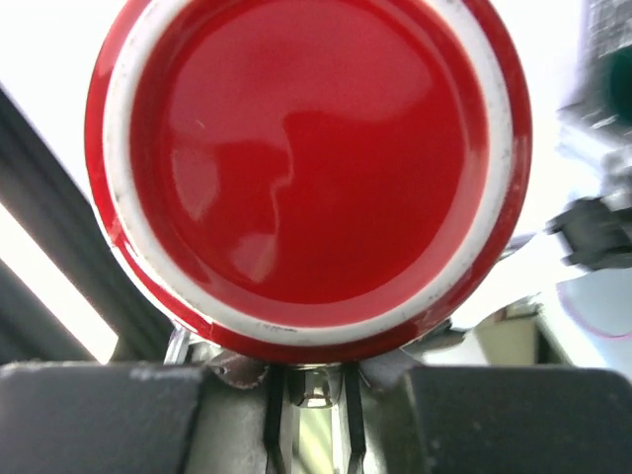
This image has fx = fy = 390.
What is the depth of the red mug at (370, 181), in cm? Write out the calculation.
Real size ≈ 8.3 cm
Edges: (90, 181), (526, 181)
Apparent size = 526 − 90 = 436 px
Distance = focal length × real size ÷ apparent size = 390 × 8.3 ÷ 436 = 7.4 cm
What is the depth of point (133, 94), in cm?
6.8
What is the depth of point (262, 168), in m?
0.074
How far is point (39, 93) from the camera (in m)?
0.626
